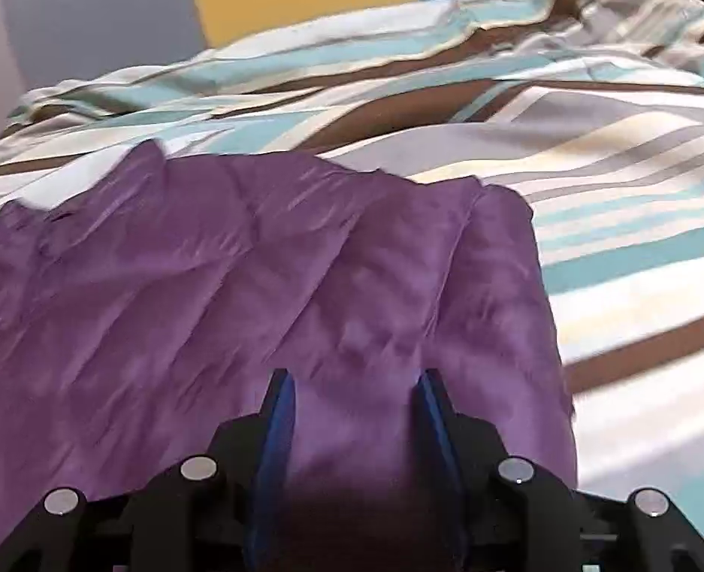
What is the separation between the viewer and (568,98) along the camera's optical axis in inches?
10.03

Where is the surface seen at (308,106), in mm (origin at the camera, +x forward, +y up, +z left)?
(503, 205, 50)

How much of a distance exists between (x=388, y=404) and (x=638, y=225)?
0.162 meters

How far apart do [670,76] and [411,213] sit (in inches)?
16.51

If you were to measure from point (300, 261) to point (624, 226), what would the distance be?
16.2 cm

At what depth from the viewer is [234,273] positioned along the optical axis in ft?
0.650

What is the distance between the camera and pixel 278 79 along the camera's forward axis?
26.11 inches

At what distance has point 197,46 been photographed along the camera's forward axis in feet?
2.256

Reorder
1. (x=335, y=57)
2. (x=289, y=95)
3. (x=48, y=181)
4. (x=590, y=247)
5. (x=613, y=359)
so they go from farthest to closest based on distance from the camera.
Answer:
1. (x=335, y=57)
2. (x=289, y=95)
3. (x=48, y=181)
4. (x=590, y=247)
5. (x=613, y=359)

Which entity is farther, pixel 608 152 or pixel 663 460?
pixel 608 152

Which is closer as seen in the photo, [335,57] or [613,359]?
[613,359]

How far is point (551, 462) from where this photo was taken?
0.377ft

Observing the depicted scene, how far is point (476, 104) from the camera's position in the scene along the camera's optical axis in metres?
0.287

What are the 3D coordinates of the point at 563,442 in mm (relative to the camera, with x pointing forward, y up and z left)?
(121, -46, -62)

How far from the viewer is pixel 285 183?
0.797 ft

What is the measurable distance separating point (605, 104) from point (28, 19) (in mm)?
923

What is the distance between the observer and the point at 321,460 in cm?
13.5

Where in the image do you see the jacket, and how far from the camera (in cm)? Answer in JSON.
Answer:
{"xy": [202, 309], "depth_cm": 19.0}
